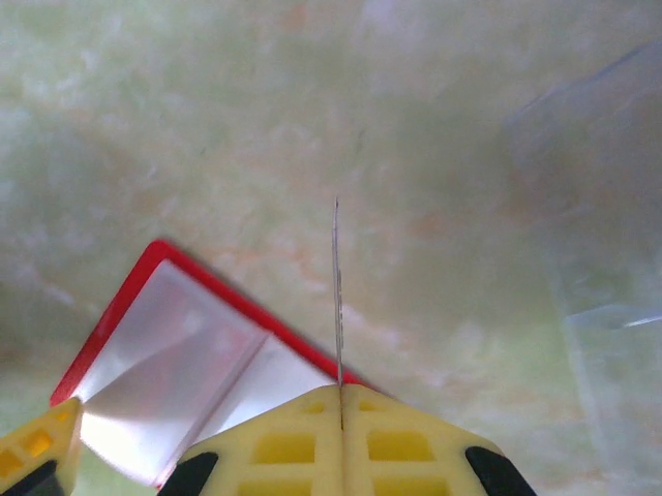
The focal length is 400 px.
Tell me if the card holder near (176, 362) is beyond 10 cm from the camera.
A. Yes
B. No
A. Yes
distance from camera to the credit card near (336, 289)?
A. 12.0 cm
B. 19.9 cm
B. 19.9 cm
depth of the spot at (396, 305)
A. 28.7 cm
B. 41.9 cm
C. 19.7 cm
C. 19.7 cm
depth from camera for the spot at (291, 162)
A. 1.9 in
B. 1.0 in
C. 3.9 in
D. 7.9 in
D. 7.9 in
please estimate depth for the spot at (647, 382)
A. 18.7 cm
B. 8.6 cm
A. 18.7 cm
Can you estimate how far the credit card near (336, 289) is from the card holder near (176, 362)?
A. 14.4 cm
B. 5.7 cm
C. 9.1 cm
C. 9.1 cm
